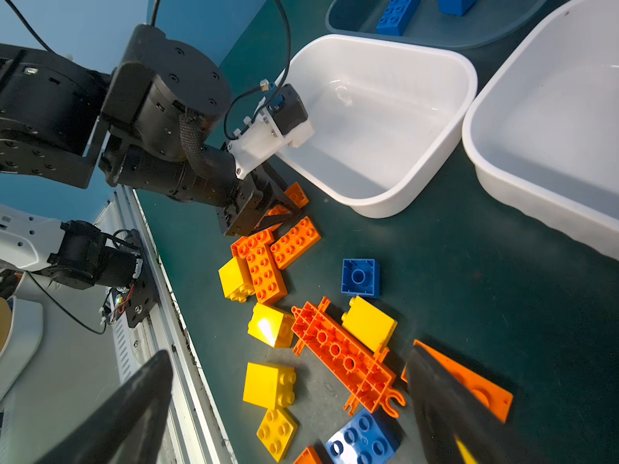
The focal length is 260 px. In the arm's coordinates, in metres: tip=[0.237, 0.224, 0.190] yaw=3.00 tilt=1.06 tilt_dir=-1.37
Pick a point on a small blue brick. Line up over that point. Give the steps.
Small blue brick: pixel (388, 26)
Where the gripper would land: (380, 363)
Error right in the image: about 0.082 m
Error up in the image: about 0.374 m
Image right, in the arm's axes = (cos(yaw), sin(yaw)) = (cos(3.00), sin(3.00)) = (-0.990, 0.141)
Image up, in the arm's axes = (-sin(yaw), cos(yaw)) = (-0.141, -0.990)
Move = error right * image right + error up * image up = 0.082 * (-0.990, 0.141) + 0.374 * (-0.141, -0.990) = (-0.134, -0.359) m
Target = tip + move = (0.237, 0.224) + (-0.134, -0.359) = (0.103, -0.135) m
Distance to move = sqrt((-0.134)^2 + (-0.359)^2) = 0.383 m
Lined up already (within 0.02 m)? 0.383 >= 0.02, so no
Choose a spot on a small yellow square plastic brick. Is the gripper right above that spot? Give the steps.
Small yellow square plastic brick: pixel (270, 379)
Where the gripper would land: (380, 363)
Error right in the image: about -0.105 m
Error up in the image: about -0.011 m
Image right, in the arm's axes = (cos(yaw), sin(yaw)) = (cos(3.00), sin(3.00)) = (-0.990, 0.141)
Image up, in the arm's axes = (-sin(yaw), cos(yaw)) = (-0.141, -0.990)
Move = error right * image right + error up * image up = -0.105 * (-0.990, 0.141) + (-0.011) * (-0.141, -0.990) = (0.106, -0.004) m
Target = tip + move = (0.237, 0.224) + (0.106, -0.004) = (0.343, 0.220) m
Distance to move = sqrt(0.106^2 + (-0.004)^2) = 0.106 m
Lined up (within 0.02 m)? 0.106 >= 0.02, so no
